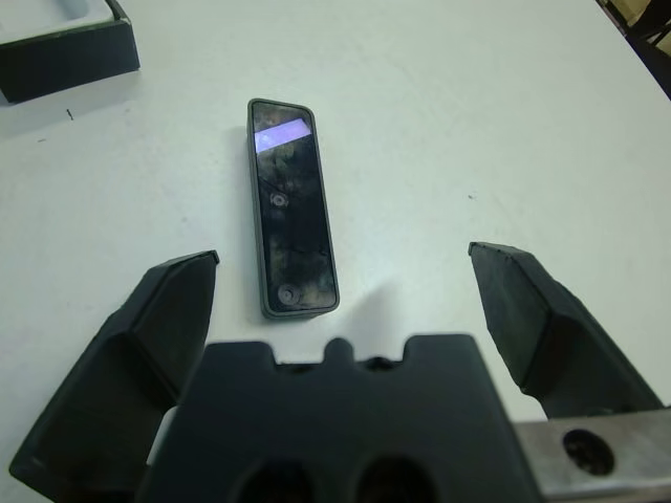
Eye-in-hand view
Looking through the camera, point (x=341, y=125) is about 6.4 inches away.
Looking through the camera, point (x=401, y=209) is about 6.3 inches away.
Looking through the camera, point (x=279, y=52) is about 6.3 inches away.
